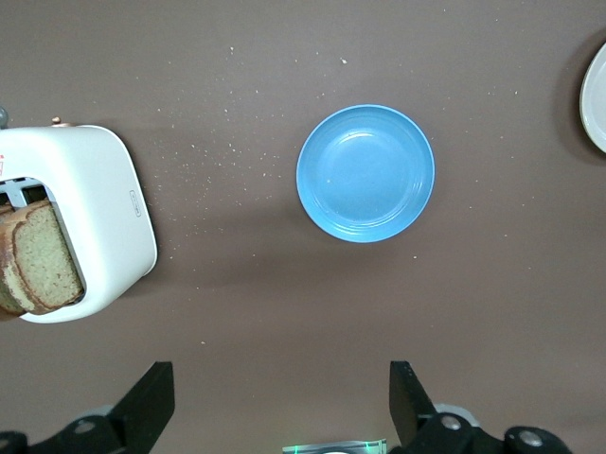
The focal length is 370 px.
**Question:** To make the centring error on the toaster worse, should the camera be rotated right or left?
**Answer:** right

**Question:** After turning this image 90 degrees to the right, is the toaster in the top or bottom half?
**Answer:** top

